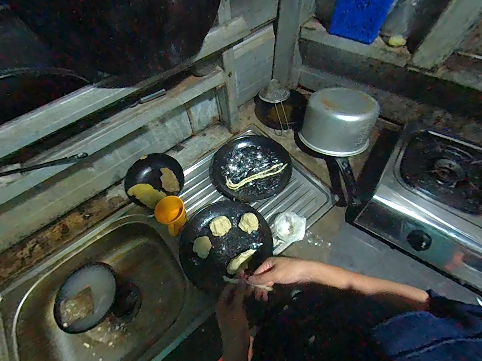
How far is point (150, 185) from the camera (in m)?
0.69
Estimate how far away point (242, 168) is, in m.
0.75
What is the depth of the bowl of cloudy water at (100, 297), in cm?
66.1
